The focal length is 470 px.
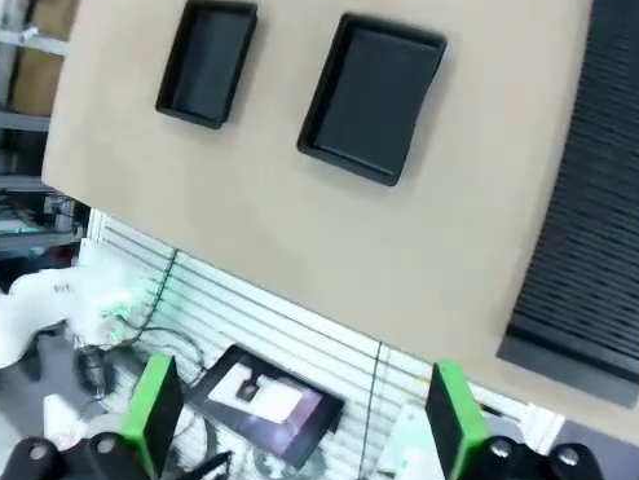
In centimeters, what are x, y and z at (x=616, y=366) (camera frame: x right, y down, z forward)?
(33.4, 14.1, 43.0)

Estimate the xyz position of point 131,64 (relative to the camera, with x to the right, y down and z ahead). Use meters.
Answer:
(-0.332, -0.314, 0.734)

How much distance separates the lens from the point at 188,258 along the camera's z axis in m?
0.895

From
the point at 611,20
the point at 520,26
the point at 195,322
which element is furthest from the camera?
the point at 195,322

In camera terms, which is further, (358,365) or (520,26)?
(358,365)

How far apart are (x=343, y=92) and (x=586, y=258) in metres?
0.356

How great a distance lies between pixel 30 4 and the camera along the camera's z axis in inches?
65.79

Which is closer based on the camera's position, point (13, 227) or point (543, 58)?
point (543, 58)

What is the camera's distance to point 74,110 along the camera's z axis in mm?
814

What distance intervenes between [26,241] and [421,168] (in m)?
1.950

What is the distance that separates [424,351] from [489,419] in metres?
0.213

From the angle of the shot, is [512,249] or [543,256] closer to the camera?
[543,256]

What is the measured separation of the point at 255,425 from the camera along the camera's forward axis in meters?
0.722

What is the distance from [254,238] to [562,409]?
1.543ft

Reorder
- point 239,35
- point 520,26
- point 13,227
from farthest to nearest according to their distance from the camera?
point 13,227 → point 239,35 → point 520,26

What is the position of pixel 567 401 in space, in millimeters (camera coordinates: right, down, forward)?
(300, 193, 478)

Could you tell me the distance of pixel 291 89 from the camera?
1.989 feet

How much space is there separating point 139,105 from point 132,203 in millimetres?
171

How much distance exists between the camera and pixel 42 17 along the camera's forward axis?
169.0 centimetres

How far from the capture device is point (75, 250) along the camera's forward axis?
7.142ft

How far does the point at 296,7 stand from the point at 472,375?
54.2cm

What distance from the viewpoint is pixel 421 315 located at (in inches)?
21.87

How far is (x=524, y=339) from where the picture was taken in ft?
1.525
